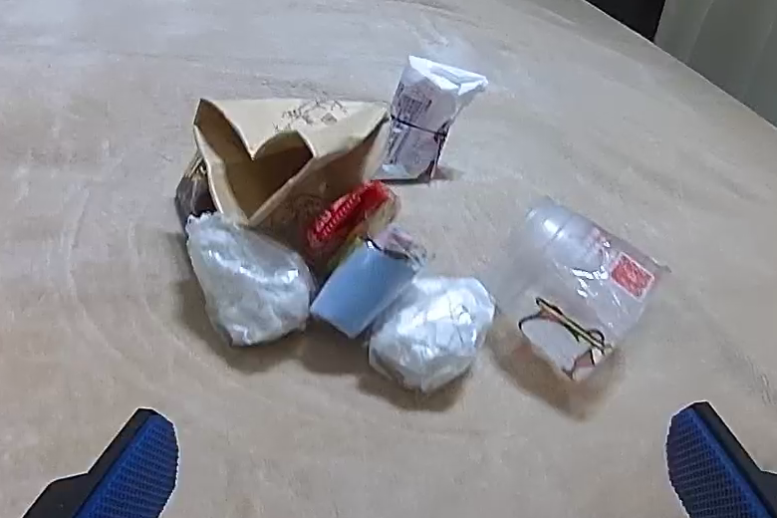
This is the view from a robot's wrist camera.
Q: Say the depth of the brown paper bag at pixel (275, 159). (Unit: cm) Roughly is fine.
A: The depth is 25 cm.
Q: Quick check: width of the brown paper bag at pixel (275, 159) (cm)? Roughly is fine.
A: It measures about 7 cm.
